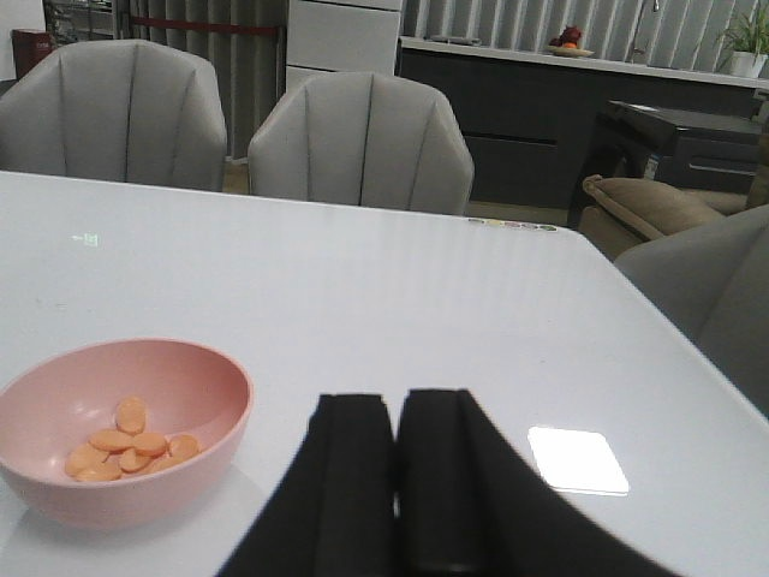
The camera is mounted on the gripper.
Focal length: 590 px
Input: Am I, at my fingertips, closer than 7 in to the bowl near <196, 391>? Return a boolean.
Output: False
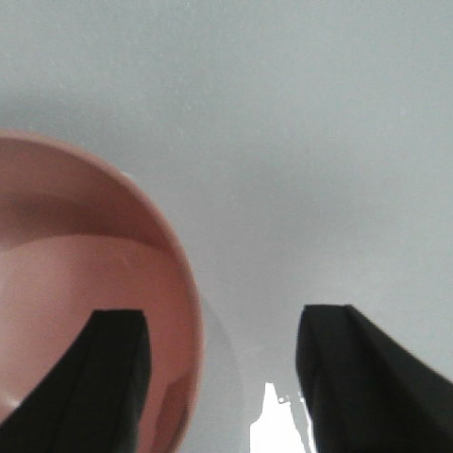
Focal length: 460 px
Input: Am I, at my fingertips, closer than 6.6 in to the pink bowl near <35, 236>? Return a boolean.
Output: True
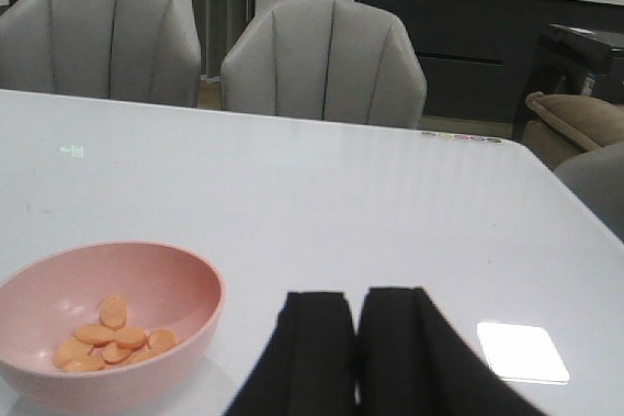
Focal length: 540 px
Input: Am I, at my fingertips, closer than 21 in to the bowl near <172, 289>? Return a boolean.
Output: True
